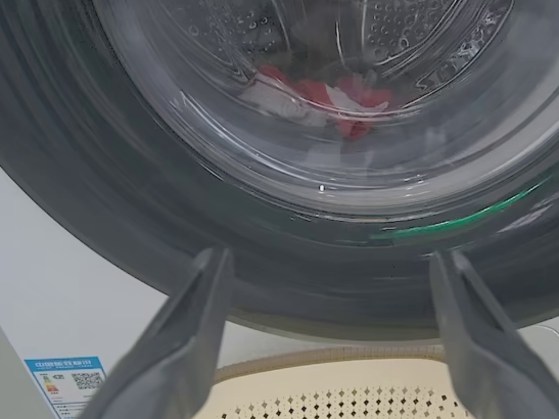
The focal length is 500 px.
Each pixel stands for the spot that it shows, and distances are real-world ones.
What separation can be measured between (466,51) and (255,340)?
281 millimetres

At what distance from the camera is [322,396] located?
434 millimetres

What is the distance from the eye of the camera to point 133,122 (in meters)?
0.305

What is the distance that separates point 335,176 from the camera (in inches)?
13.59

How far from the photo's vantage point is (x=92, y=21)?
28.1 cm

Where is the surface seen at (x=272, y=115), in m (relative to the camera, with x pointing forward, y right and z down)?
(0.372, -0.004, -0.069)

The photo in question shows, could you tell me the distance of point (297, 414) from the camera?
0.443 meters

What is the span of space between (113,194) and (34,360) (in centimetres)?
21.6

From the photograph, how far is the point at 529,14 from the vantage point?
0.971 ft

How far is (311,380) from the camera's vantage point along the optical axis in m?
0.426

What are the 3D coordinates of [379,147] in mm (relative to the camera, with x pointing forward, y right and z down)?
(348, 73, -43)

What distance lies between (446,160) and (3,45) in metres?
0.268

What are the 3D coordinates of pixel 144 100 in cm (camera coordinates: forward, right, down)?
(31.2, -8.1, -6.6)

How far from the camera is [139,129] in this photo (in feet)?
1.009

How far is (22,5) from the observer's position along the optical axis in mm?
256

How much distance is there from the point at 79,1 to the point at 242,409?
33.2 cm
